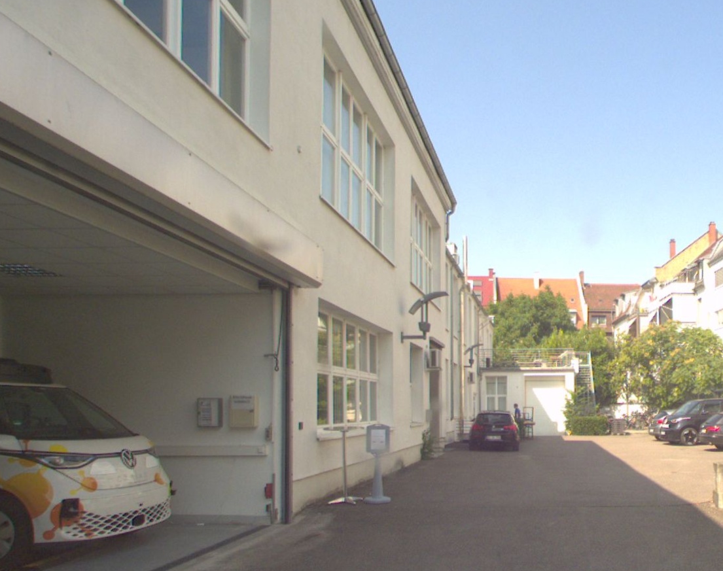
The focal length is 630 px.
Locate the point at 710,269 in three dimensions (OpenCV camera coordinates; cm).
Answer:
(2684, -177, 4532)

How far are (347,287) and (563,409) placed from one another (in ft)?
91.9

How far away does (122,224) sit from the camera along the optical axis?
22.1ft

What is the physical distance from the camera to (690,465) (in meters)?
14.8

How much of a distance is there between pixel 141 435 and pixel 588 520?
550 centimetres

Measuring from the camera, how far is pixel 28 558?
6792 mm

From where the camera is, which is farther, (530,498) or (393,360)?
(393,360)

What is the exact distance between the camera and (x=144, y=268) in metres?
8.24

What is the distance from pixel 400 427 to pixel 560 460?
17.6ft

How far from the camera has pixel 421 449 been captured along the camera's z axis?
17588 mm

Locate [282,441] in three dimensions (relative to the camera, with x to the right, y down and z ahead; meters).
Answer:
(-1.01, 2.08, 9.00)

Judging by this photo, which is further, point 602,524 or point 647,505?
point 647,505

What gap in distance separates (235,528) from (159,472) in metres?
1.20

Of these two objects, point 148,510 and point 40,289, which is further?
point 40,289

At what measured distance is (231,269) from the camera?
8.67 metres

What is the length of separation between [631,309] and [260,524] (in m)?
59.8

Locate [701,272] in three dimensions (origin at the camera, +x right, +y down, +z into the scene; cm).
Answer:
(2725, -164, 4743)

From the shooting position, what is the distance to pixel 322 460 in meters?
10.1

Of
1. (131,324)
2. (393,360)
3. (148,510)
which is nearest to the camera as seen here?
(148,510)

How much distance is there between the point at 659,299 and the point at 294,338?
49908 mm

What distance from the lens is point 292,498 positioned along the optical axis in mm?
9009

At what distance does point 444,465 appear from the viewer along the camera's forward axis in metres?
15.7

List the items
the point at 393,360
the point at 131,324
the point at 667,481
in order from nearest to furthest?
the point at 131,324
the point at 667,481
the point at 393,360
